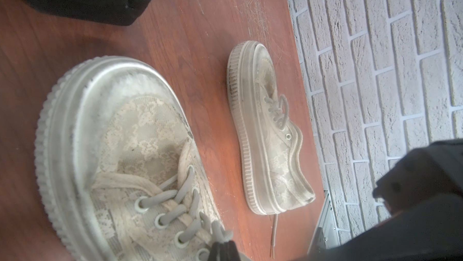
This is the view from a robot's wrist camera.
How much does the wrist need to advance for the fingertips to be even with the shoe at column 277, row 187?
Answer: 12.7 cm
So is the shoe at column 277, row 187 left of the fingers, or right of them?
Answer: right
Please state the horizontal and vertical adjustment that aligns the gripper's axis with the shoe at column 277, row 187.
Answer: right 7.2 cm and down 6.2 cm
